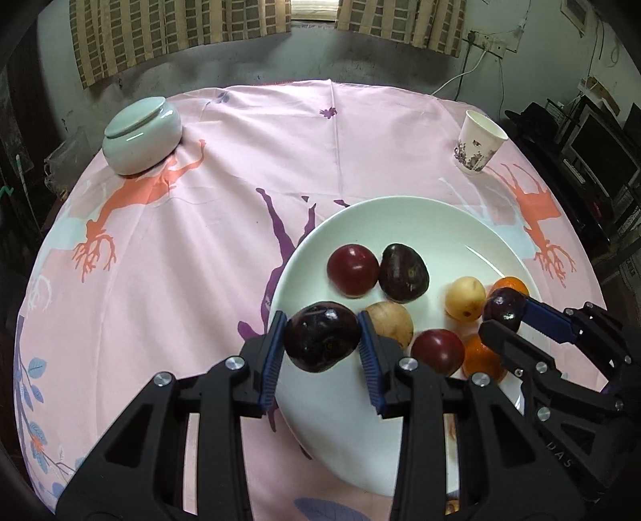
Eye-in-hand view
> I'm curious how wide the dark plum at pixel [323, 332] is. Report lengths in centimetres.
3.6 cm
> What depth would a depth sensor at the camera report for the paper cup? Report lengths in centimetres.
25.2 cm
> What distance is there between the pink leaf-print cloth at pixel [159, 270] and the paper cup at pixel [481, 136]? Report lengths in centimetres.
41.5 cm
